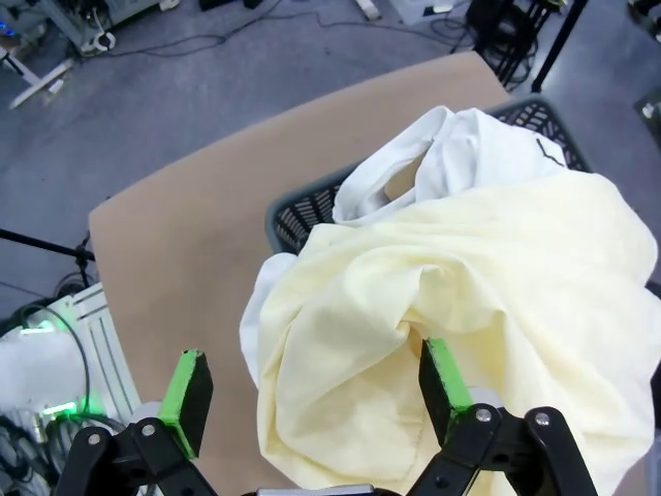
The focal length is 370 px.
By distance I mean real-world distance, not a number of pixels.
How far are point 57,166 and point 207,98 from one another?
81.2cm

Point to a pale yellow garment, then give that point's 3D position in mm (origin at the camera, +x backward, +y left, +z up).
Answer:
[464,309], at (-155, -57, -23)

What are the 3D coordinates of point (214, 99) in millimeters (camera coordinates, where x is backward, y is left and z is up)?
(-1400, 480, 644)

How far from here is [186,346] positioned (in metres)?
0.413

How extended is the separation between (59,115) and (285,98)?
1203mm

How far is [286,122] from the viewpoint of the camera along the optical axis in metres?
0.447

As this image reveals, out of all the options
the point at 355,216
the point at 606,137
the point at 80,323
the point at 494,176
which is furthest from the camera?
the point at 606,137

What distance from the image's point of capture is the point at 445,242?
0.174m

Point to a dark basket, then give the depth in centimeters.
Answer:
[301, 211], 33.0 centimeters

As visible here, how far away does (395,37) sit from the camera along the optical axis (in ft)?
4.677

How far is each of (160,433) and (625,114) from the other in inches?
82.41

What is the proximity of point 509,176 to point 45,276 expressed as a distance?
1.796 m

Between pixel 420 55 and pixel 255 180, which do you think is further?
pixel 420 55

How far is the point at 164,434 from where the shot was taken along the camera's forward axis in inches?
3.54

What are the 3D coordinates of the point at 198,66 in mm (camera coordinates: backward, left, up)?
(-1431, 580, 833)

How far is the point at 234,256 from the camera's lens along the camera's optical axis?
0.425 m

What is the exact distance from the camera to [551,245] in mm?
183

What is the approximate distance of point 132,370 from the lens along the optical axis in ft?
1.347

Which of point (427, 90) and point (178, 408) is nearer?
point (178, 408)
